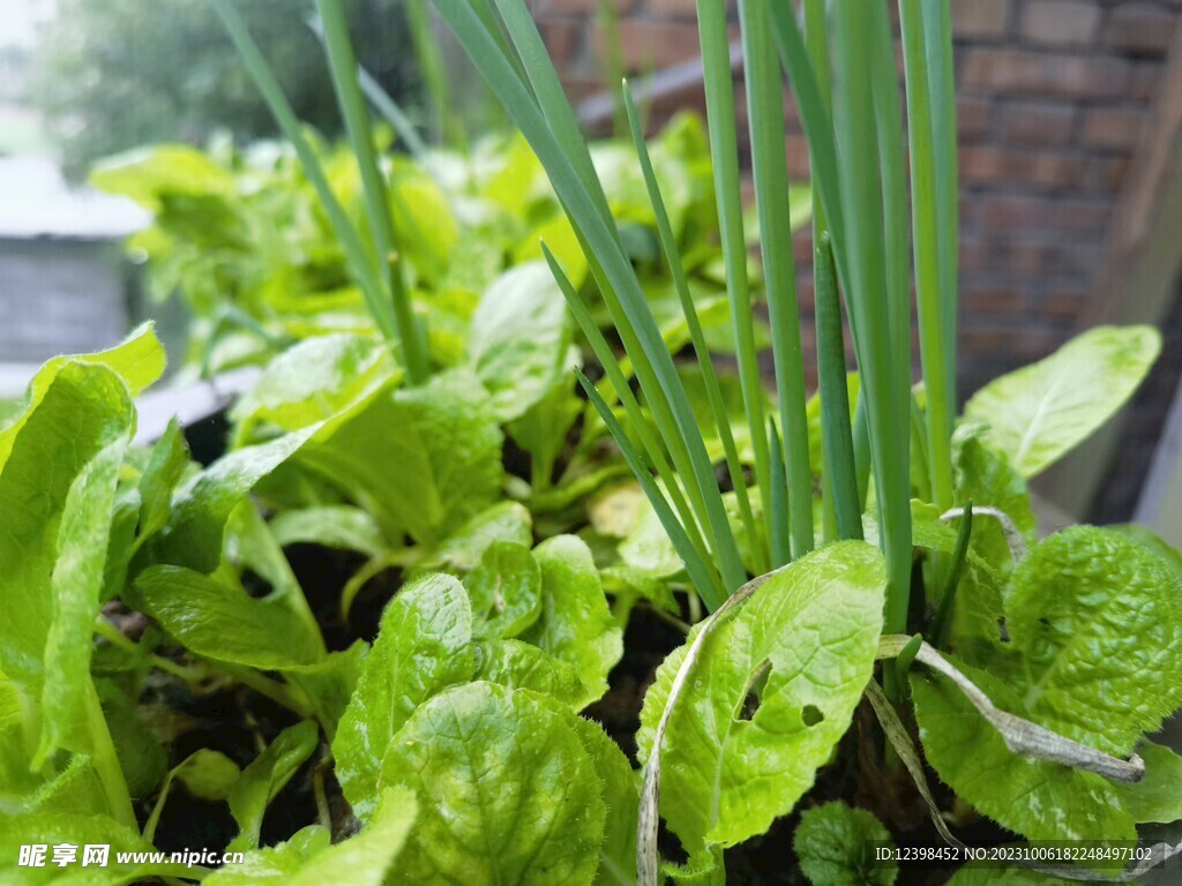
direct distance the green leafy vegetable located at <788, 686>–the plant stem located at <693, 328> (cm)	10
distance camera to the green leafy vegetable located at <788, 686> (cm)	27
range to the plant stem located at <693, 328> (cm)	31
